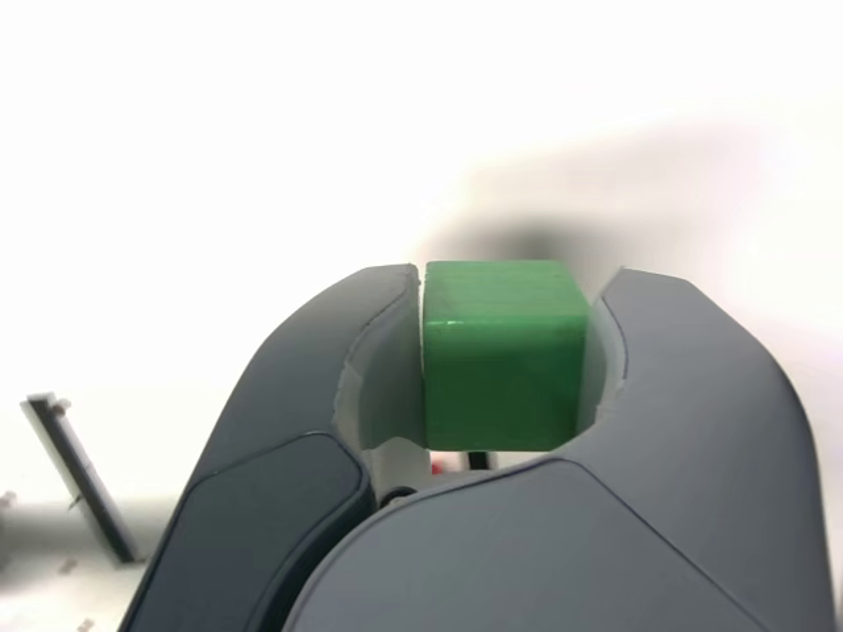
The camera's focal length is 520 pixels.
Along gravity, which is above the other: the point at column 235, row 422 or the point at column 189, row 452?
the point at column 235, row 422
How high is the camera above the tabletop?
26.0 cm
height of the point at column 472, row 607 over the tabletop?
22.5 cm
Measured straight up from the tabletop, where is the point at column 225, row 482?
20.6 cm
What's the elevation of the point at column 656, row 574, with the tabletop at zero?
22.3 cm
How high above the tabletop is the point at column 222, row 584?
21.9 cm
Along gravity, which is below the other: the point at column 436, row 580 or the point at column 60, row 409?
the point at column 60, row 409
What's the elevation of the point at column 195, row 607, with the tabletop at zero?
22.2 cm
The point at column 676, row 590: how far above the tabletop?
22.4 cm
